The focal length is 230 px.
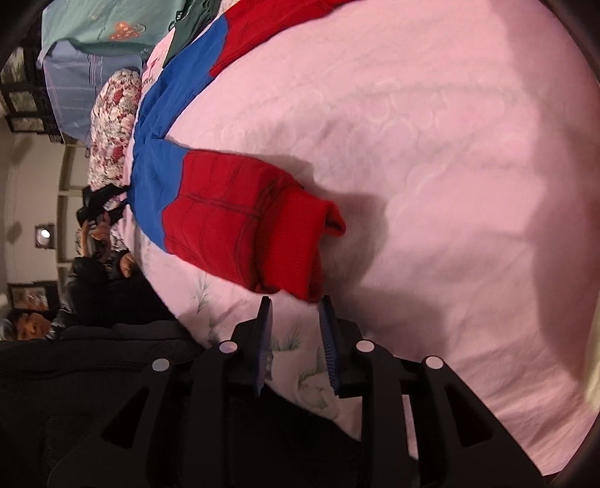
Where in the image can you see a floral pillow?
(112, 124)

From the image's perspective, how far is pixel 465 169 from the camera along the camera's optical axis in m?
0.090

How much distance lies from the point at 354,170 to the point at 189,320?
9.58 inches

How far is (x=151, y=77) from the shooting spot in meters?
0.576

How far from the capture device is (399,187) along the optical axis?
0.114m

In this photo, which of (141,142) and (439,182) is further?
(141,142)

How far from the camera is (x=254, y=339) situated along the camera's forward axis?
0.084 m

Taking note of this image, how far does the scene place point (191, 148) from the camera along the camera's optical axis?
27.1cm

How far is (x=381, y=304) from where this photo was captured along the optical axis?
118 millimetres

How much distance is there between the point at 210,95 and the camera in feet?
0.813

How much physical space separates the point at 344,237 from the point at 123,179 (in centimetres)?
93.9

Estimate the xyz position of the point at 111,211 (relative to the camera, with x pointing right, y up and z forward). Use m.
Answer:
(-0.486, 0.086, 0.453)

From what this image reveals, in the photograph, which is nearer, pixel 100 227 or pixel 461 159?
pixel 461 159

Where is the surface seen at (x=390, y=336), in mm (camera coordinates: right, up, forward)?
(51, -50, 112)

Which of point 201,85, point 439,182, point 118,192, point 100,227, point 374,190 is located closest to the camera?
point 439,182

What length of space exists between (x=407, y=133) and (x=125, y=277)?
0.682 metres

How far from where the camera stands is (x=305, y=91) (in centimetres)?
15.7
